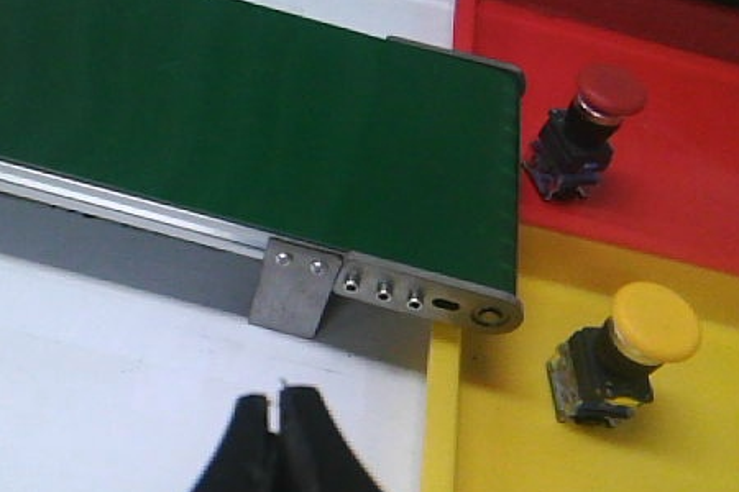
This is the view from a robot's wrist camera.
Advance the TCP 8.1 cm along its approach direction: would it remain short of the yellow button near (657,325)? Yes or no? Yes
Find: distance between gripper tips and the red button near (610,89). The red button near (610,89) is located 36.8 cm from the end effector's fingertips.
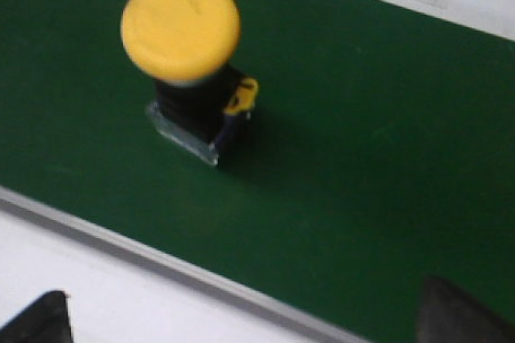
Advance the TCP 10 cm along its approach direction: would it remain short of the yellow button? Yes or no? No
